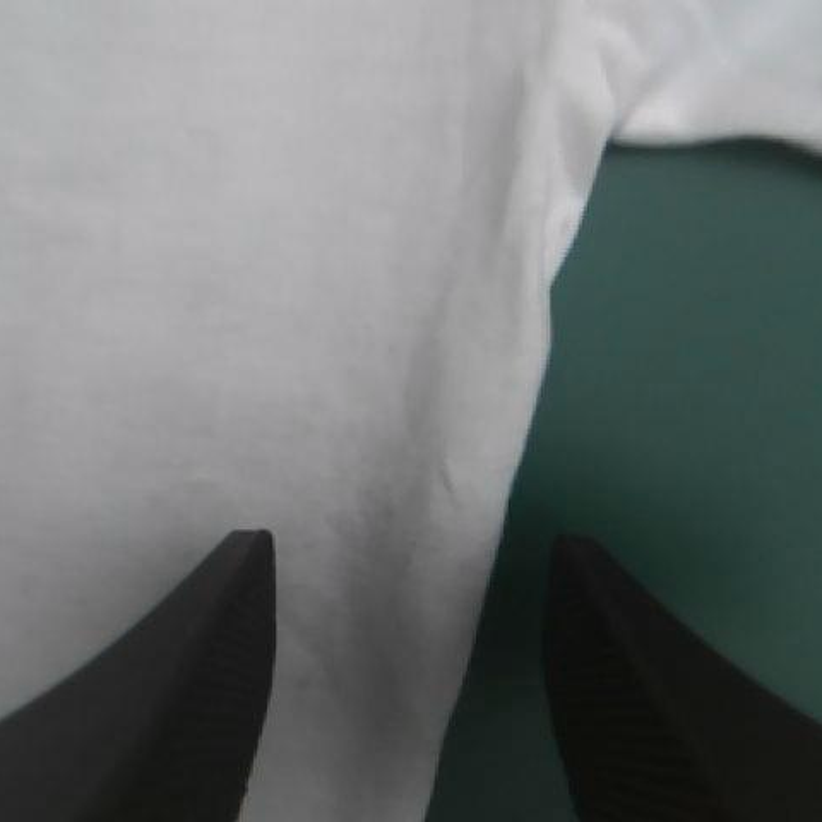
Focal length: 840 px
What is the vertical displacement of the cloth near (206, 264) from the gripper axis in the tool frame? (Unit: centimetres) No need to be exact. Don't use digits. four centimetres up
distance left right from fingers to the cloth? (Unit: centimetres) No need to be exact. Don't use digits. three centimetres left
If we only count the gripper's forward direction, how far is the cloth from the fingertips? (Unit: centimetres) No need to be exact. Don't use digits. three centimetres
